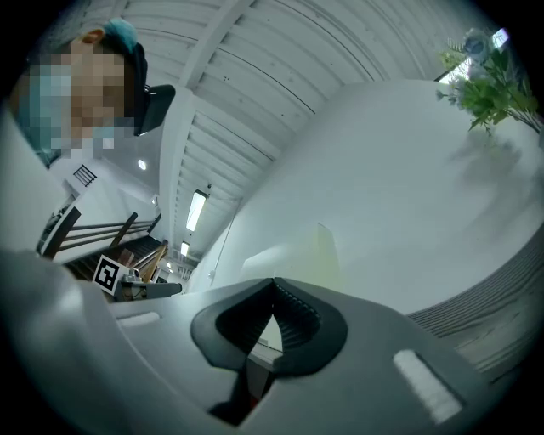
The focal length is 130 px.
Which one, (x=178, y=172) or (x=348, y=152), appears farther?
(x=178, y=172)

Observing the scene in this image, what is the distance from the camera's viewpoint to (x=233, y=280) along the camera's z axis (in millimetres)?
729

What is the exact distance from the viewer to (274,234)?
0.59 m

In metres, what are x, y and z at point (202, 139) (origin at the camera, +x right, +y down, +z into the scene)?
(-0.932, -0.988, 1.406)

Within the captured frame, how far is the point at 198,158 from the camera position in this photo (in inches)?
63.49

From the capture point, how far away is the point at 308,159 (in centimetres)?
68.6

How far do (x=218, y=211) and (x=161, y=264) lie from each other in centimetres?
441.0

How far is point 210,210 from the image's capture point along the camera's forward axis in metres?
2.39

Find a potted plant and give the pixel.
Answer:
(488, 86)

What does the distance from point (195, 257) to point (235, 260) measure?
444.0 centimetres

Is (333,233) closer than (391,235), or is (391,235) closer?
(391,235)

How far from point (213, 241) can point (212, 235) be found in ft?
2.01

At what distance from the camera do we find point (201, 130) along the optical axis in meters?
1.31

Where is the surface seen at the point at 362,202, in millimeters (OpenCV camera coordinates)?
(221, -32, 284)

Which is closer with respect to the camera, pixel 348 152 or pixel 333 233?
pixel 333 233

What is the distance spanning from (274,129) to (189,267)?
5.56 m

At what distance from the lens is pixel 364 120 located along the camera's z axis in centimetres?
40.4

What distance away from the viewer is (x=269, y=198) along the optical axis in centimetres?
91.8
